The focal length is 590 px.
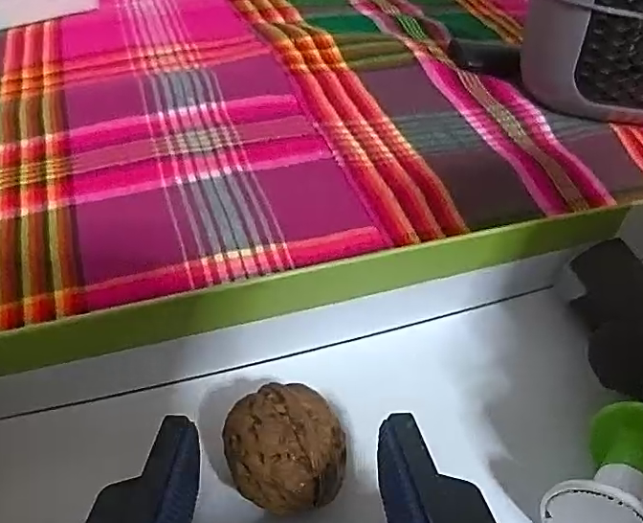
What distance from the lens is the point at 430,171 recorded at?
22.0 centimetres

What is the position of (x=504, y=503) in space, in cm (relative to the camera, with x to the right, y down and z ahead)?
(4.8, 6.1, 13.7)

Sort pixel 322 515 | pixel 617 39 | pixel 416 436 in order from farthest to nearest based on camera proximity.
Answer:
1. pixel 617 39
2. pixel 322 515
3. pixel 416 436

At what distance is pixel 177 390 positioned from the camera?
0.483 ft

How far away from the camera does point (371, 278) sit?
0.14 metres

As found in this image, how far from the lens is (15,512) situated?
0.393 feet

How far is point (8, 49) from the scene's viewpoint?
25.5cm

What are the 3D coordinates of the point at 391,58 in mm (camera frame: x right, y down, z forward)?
(35, -99, 275)

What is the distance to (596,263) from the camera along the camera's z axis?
0.17 metres

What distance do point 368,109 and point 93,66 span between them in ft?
0.42

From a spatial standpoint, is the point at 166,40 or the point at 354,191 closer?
the point at 354,191

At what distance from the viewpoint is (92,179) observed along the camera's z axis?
0.20m

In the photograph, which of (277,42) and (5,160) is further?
(277,42)

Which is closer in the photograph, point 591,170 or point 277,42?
point 591,170

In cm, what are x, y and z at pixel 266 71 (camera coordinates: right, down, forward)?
(-2.4, -8.4, 25.2)

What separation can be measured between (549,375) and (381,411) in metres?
0.05

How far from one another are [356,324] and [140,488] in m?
0.08

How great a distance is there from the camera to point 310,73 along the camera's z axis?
0.26 metres

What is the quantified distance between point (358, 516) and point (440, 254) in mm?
68

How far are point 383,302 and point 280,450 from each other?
0.05 metres

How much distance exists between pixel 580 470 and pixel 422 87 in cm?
18.1

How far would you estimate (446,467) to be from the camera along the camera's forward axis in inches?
5.62

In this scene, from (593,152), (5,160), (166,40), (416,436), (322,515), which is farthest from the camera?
(166,40)
